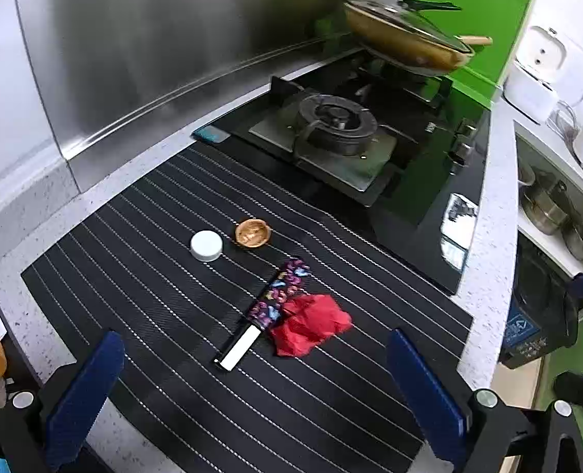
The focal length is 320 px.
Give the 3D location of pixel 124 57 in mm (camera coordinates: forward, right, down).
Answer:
(297, -194, -220)

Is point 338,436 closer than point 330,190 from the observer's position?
Yes

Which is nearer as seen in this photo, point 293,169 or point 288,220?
point 288,220

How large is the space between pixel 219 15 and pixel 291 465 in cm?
55.7

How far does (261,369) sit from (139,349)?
0.112 m

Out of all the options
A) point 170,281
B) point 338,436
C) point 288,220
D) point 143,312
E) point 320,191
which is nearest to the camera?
point 338,436

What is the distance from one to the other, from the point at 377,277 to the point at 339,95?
40.2cm

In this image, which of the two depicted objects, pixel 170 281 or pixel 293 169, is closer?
pixel 170 281

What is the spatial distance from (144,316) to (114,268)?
67mm

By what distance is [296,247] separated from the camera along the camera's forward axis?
1.127ft

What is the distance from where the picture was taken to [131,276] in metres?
0.288

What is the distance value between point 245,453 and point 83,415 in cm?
19.4

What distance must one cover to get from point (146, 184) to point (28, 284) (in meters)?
0.194

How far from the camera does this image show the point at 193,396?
232 millimetres

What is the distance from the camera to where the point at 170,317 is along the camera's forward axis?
271 millimetres

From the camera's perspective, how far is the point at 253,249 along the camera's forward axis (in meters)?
0.332

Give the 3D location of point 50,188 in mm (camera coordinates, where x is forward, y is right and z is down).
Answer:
(293, -285, -61)

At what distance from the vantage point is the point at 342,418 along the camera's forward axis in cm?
24.2

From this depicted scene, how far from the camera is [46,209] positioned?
0.301m

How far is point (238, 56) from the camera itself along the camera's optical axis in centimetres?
46.9

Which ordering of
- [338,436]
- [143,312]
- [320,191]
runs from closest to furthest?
[338,436] → [143,312] → [320,191]

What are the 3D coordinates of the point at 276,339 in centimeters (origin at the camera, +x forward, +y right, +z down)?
(26.3, -1.1, 8.9)

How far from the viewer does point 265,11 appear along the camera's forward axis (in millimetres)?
451
